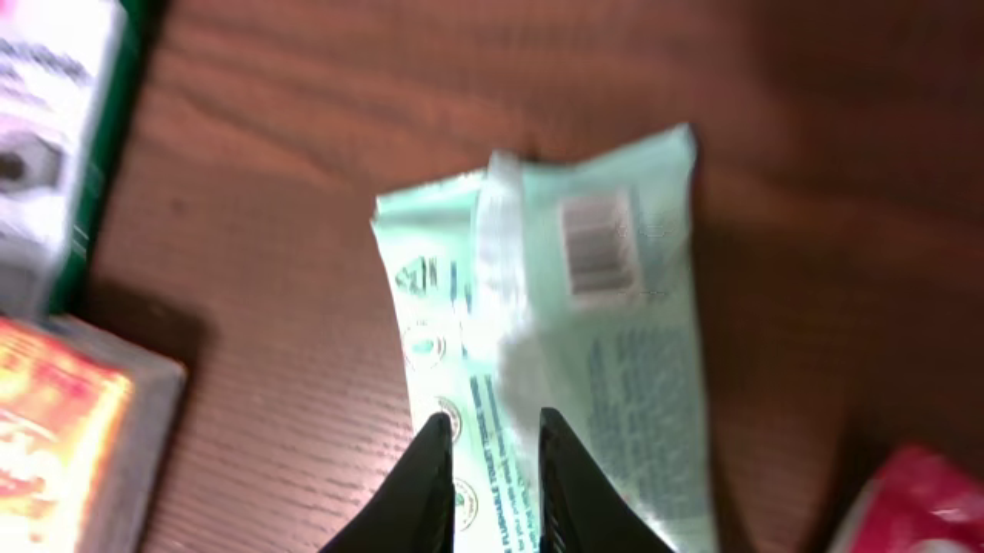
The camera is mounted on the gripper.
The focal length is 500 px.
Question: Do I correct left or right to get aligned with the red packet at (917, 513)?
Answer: Right

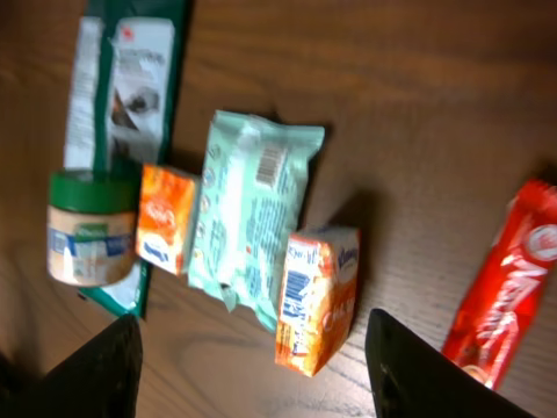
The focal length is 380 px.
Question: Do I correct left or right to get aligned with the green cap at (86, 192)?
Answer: Left

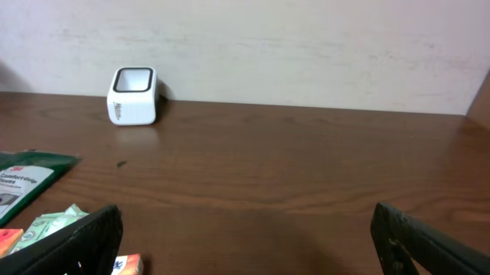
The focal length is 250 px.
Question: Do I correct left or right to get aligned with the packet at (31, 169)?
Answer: Left

